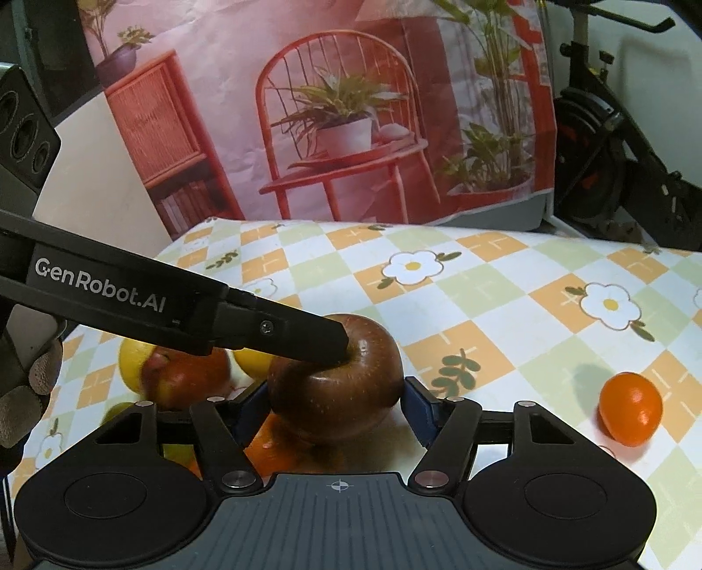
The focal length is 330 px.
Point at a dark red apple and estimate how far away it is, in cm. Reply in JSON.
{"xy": [176, 379], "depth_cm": 18.2}
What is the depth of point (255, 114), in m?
0.664
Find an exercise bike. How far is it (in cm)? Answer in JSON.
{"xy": [596, 176], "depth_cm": 77.8}
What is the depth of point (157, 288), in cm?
6.6
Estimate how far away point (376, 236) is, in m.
0.357
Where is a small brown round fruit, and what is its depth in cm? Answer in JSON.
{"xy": [334, 404], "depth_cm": 11.5}
